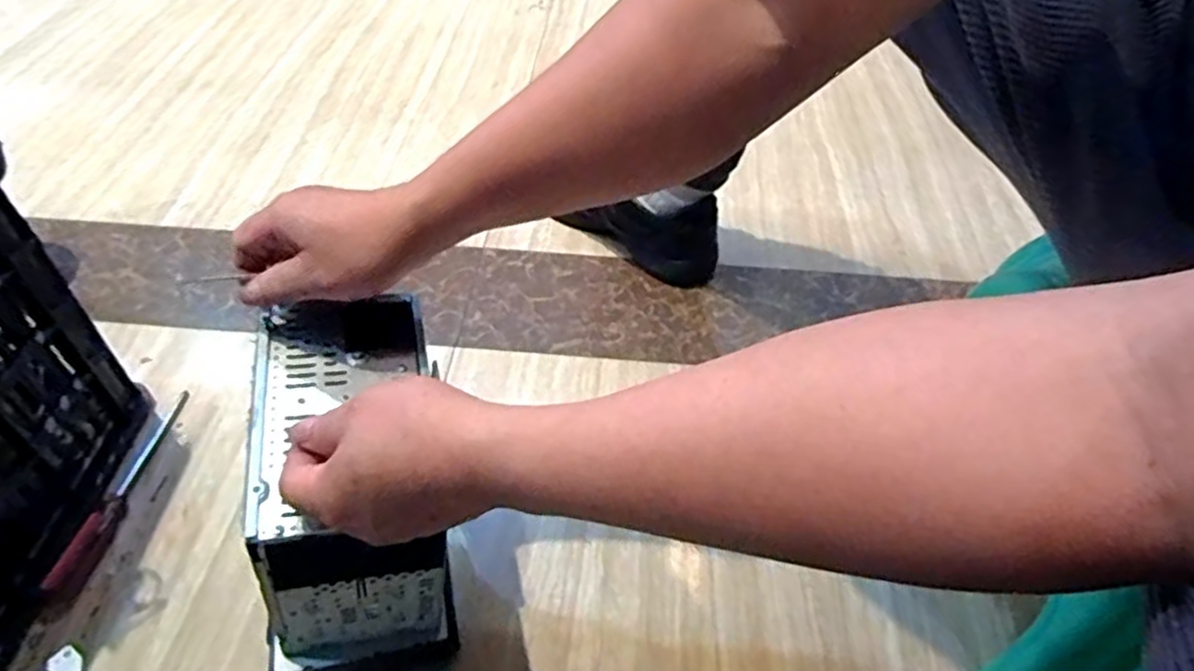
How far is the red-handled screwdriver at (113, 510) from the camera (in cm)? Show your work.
Edge pixels: (188, 391), (48, 604)
True size across the view ≈ 21.1 cm
Apparent size = √((188 − 48)² + (604 − 391)²) = 255 px
Focal length ≈ 720 px
Distance from the camera = focal length × true size / apparent size = 720 × 21.1 / 255 = 59.6 cm
